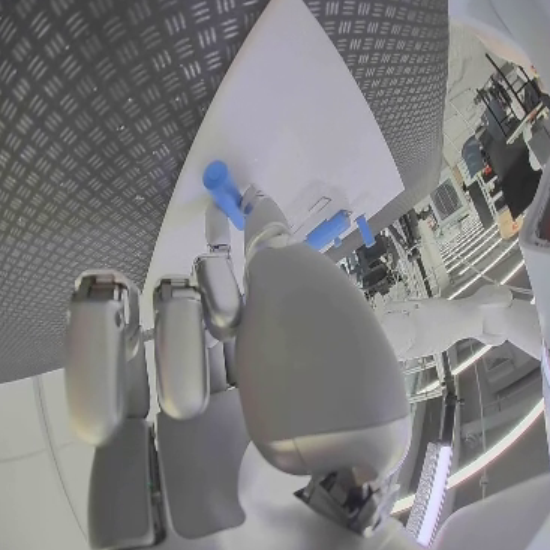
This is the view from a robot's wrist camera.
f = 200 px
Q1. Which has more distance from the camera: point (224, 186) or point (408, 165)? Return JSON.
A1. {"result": "point (408, 165)"}

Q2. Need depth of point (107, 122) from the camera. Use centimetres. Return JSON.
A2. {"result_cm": 5.5}

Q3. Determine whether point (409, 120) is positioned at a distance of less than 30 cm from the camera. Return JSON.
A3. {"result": true}

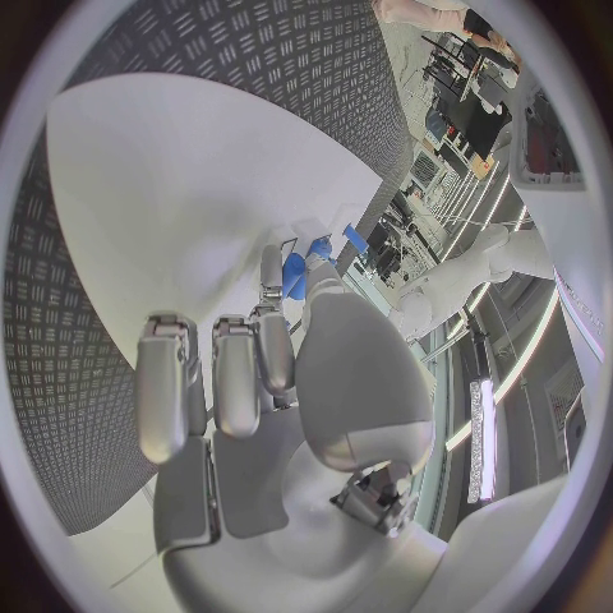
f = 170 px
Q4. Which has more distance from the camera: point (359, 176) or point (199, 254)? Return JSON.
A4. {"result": "point (359, 176)"}

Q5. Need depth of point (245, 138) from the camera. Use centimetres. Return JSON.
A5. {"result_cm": 6.4}

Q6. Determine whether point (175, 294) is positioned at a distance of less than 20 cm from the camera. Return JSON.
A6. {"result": true}

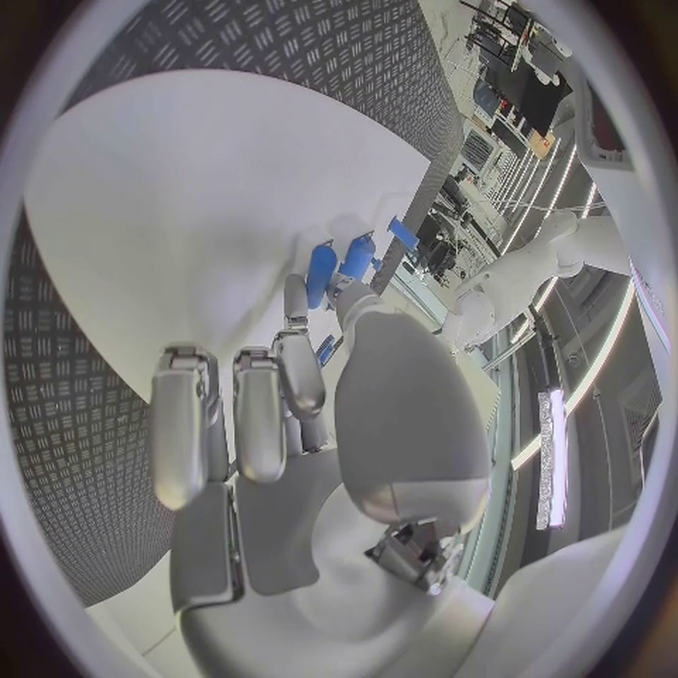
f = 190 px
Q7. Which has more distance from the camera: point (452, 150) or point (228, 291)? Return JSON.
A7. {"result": "point (452, 150)"}

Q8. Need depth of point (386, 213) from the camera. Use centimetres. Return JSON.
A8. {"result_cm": 21.1}

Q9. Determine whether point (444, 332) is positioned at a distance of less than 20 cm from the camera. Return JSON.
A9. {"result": false}

